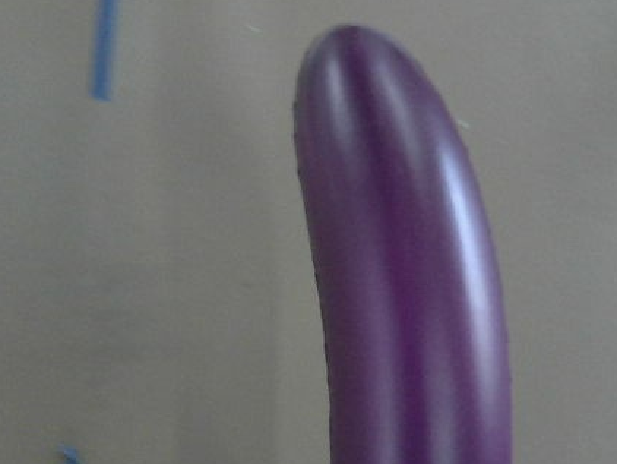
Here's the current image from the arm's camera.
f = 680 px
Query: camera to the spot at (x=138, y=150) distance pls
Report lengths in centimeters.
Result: It's 34.3 centimeters away.
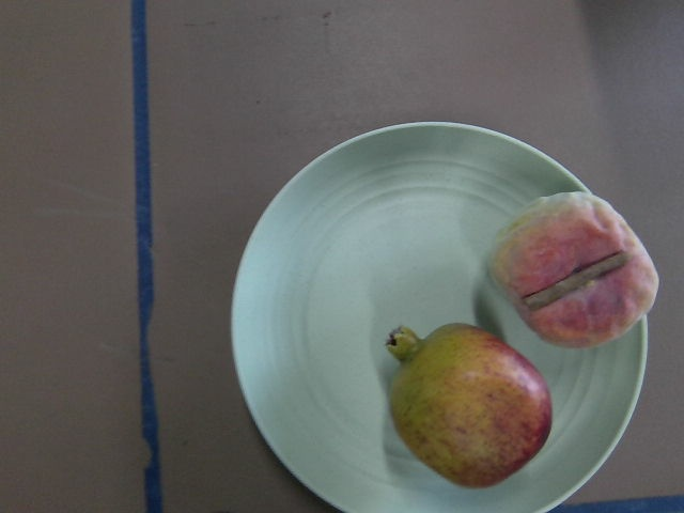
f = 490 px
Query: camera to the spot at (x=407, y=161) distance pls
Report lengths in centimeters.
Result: It's 29.8 centimeters away.
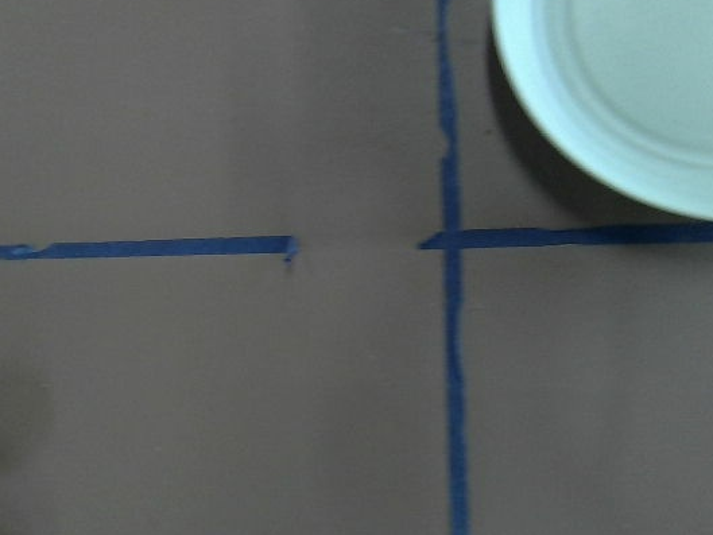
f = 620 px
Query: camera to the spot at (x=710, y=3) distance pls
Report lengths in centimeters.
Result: It's 30.5 centimeters away.
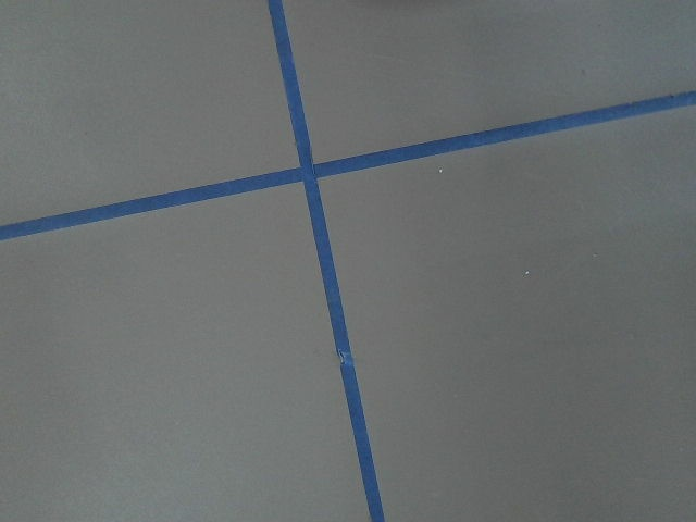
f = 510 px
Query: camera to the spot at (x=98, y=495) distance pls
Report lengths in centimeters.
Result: It's 36.7 centimeters away.
